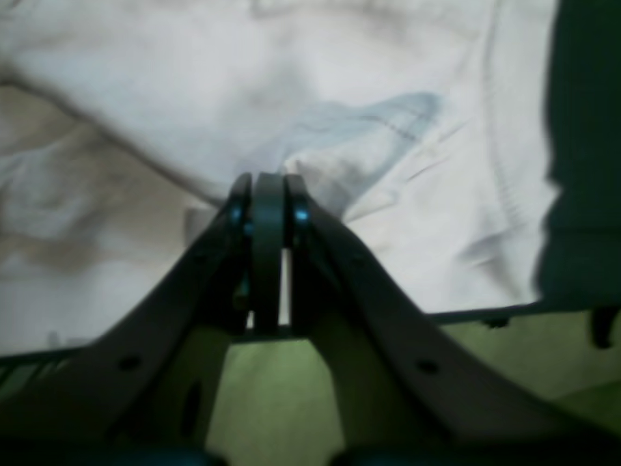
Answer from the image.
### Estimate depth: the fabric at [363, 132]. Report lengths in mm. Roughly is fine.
185 mm

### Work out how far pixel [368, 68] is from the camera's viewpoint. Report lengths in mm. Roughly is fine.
177 mm

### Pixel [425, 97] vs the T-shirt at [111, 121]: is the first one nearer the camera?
no

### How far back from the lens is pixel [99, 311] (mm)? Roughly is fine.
179 mm

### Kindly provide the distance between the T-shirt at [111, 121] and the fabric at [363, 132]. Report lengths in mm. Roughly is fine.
114 mm

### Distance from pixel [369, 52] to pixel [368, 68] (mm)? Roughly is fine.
7 mm

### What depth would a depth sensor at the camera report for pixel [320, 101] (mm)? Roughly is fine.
176 mm

